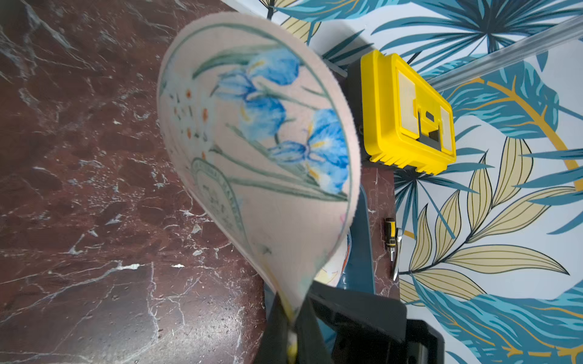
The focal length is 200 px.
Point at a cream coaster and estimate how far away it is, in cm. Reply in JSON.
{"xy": [258, 132], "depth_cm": 7.5}
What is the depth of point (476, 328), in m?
0.545
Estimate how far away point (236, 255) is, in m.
0.333
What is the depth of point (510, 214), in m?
0.512
